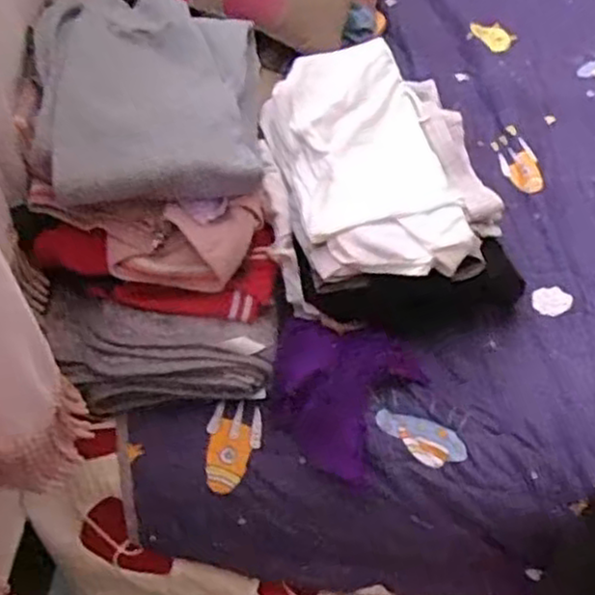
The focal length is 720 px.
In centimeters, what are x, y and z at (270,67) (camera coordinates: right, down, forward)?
(-4.6, -39.4, 124.1)

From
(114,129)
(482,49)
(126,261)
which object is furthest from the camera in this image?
(482,49)

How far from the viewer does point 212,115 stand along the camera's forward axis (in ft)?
2.744

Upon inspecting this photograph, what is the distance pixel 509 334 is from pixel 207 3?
2.307 feet

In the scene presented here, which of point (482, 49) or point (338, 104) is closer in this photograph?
point (338, 104)

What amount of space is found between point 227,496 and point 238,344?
0.584ft

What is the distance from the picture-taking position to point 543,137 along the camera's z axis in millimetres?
1182

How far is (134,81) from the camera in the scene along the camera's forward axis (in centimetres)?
82.0

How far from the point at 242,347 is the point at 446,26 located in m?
0.886

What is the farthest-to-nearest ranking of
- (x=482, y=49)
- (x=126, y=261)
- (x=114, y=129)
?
(x=482, y=49)
(x=126, y=261)
(x=114, y=129)

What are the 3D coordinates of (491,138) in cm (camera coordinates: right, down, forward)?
(31.8, -26.1, 118.1)

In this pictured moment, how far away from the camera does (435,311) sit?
96.9 cm

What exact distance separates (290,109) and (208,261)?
0.744 ft

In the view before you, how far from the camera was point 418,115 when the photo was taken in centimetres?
93.9

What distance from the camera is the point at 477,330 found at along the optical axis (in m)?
0.948

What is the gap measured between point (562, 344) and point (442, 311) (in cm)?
15.9

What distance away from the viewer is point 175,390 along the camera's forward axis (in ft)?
2.806

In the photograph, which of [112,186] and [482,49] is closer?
[112,186]

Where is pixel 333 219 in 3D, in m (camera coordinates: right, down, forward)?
(0.041, -0.090, 0.834)

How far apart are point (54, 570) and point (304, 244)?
497 millimetres

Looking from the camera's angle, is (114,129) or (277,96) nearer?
(114,129)

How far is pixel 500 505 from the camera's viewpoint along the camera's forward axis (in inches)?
33.11

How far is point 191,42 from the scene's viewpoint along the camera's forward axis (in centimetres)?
89.5
